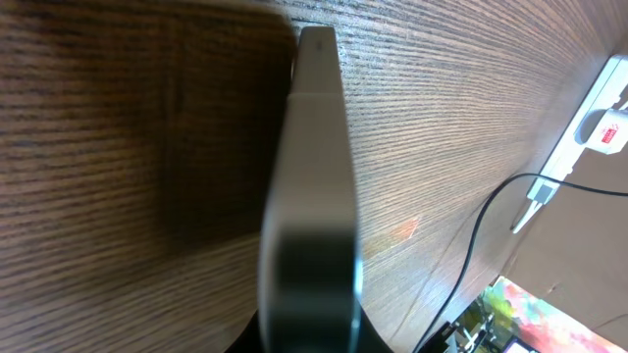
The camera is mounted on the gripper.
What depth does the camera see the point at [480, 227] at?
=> 34.6 centimeters.
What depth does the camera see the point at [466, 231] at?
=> 31.1 centimeters.
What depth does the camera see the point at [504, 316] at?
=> 217.6 centimeters.
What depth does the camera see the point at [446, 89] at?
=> 14.0 centimeters.
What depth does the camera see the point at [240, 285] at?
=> 11.0 centimeters.
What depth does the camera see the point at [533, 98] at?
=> 23.7 centimeters.
